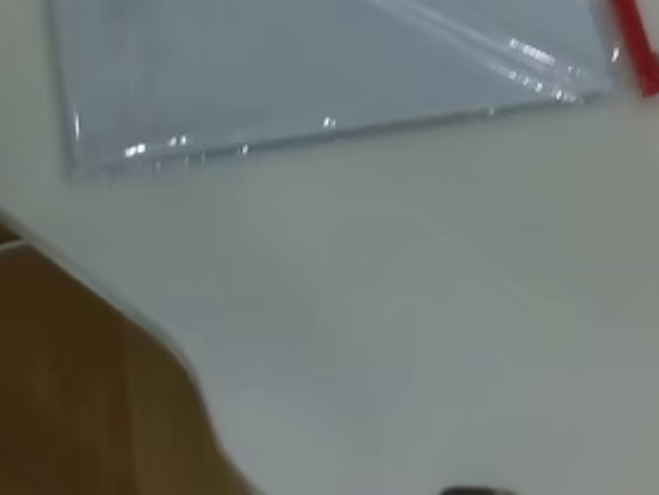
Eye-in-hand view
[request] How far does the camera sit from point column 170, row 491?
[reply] The depth of point column 170, row 491 is 55.6in.
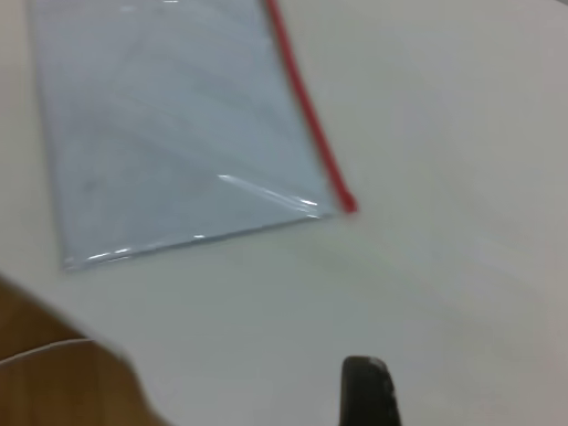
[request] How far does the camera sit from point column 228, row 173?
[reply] The depth of point column 228, row 173 is 22.1in.
